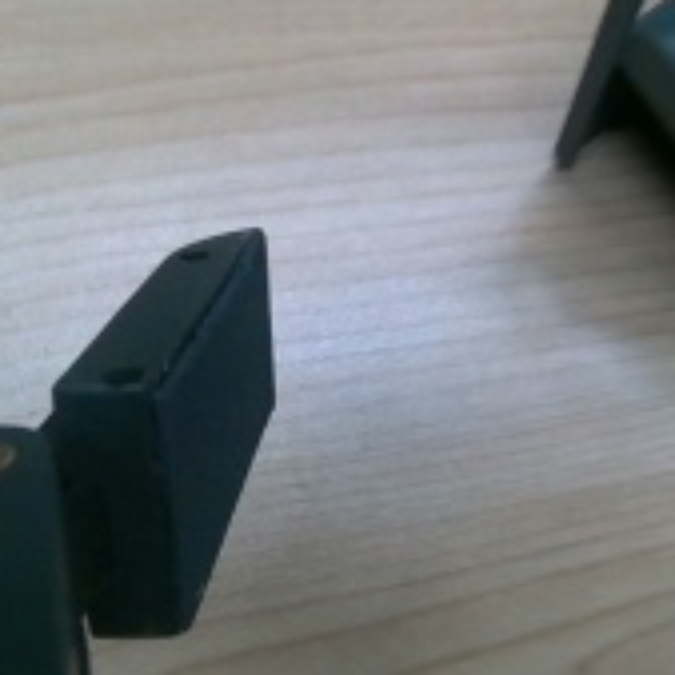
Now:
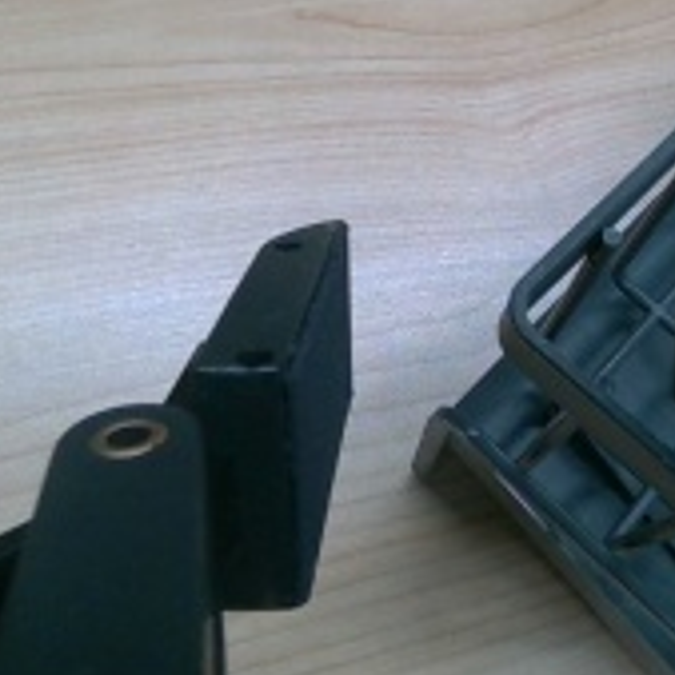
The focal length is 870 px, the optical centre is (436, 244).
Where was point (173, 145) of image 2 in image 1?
out of view
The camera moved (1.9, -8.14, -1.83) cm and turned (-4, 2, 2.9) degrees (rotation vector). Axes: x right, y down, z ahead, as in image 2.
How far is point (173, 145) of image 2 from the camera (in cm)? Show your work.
In image 1: out of view, so can't triangulate
Depth by eye ~ 22.6 cm
